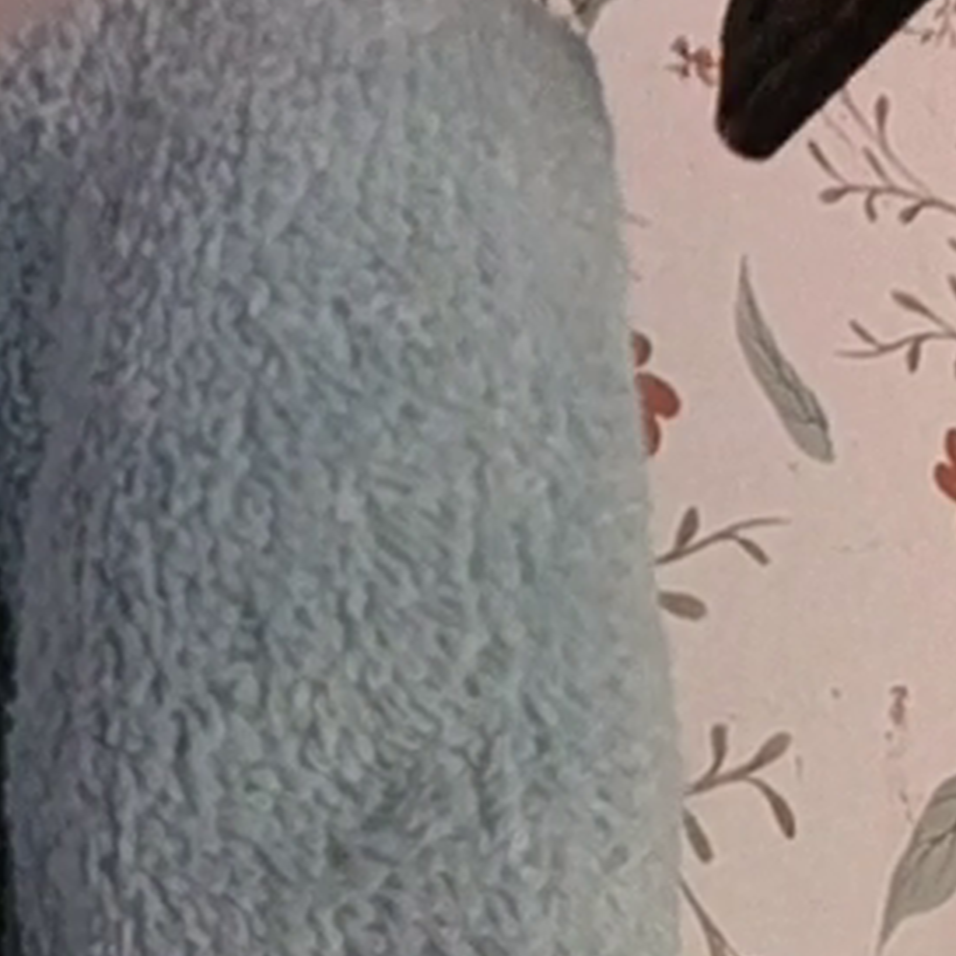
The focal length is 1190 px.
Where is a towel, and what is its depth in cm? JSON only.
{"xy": [274, 215], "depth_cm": 8.0}
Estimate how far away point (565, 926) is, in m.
0.067
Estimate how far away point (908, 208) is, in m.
0.183
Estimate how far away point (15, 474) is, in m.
0.095
